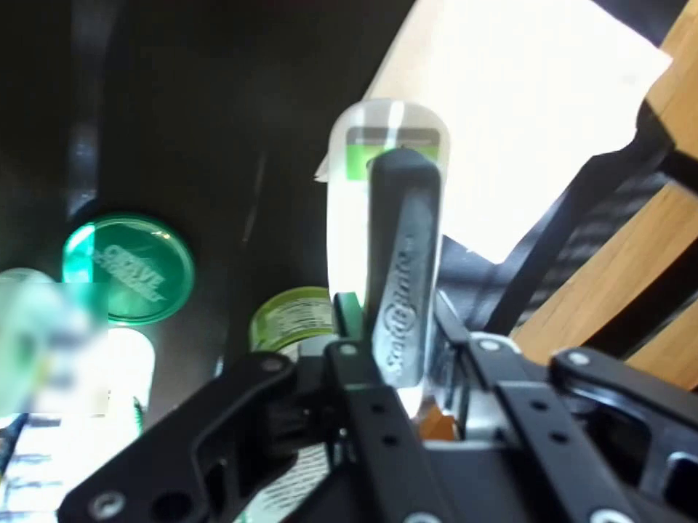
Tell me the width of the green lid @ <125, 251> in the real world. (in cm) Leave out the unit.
8.7
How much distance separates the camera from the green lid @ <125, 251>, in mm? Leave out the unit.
353
